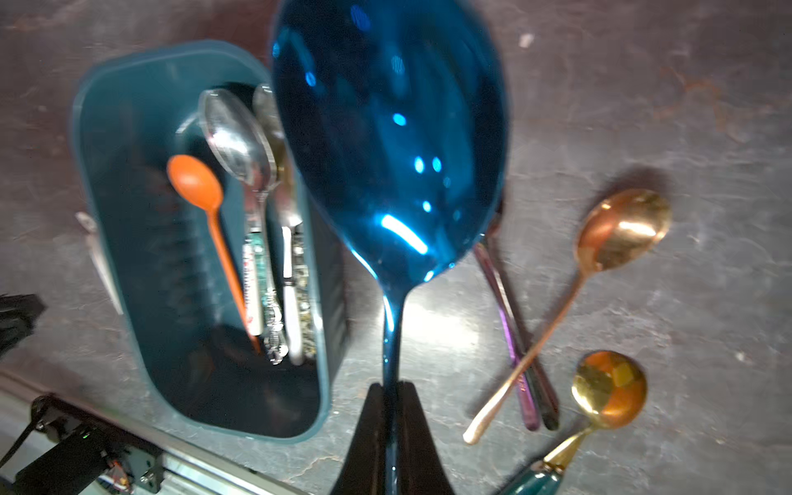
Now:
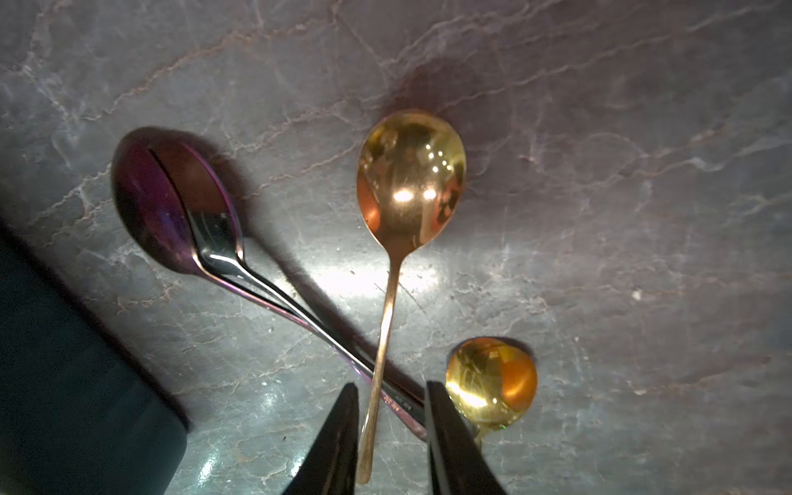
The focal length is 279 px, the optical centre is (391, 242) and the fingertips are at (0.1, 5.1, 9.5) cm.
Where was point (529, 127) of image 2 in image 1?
[702, 221]
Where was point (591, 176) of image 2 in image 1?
[732, 263]
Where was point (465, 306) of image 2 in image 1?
[610, 323]
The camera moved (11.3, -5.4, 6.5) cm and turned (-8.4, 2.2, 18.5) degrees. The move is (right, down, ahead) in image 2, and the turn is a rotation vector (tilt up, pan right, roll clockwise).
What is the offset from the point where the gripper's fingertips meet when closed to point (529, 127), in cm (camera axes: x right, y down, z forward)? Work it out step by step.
In image 1: (702, 221)
Lens distortion: small
Without the rotation = (702, 221) rotated by (8.4, -2.2, -18.5) degrees = (664, 84)
Parallax in x = 664 − 529 = 135 px
Pixels from centre = 664 − 391 = 273 px
Depth = (focal length × move right − pixels from centre × move ahead) ÷ parallax = (279 × 11.3 − 273 × 6.5) ÷ 135 = (3152.7 − 1774.5) ÷ 135 = 1378.2 ÷ 135 = 10.2 cm
Right of the camera ≈ 5.1 cm
Down from the camera ≈ -3.9 cm
Offset = (right, down, depth) − fingertips = (5.1, -3.9, 10.2) − (0.1, 5.1, 9.5) = (5.0, -9.0, 0.7) cm
Between the fingers? no
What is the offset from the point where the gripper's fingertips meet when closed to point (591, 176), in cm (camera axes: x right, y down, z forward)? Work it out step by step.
In image 1: (732, 263)
Lens distortion: small
Without the rotation = (732, 263) rotated by (8.4, -2.2, -18.5) degrees = (698, 117)
Parallax in x = 698 − 591 = 107 px
Pixels from centre = 698 − 391 = 307 px
Depth = (focal length × move right − pixels from centre × move ahead) ÷ parallax = (279 × 11.3 − 307 × 6.5) ÷ 107 = (3152.7 − 1995.5) ÷ 107 = 1157.2 ÷ 107 = 10.8 cm
Right of the camera = (x − centre x) × depth ÷ focal length = (591 − 391) × 10.8 ÷ 279 = 7.7 cm
Down from the camera = (y − centre y) × depth ÷ focal length = (176 − 242) × 10.8 ÷ 279 = -2.6 cm
Offset = (right, down, depth) − fingertips = (7.7, -2.6, 10.8) − (0.1, 5.1, 9.5) = (7.6, -7.7, 1.3) cm
Between the fingers? no
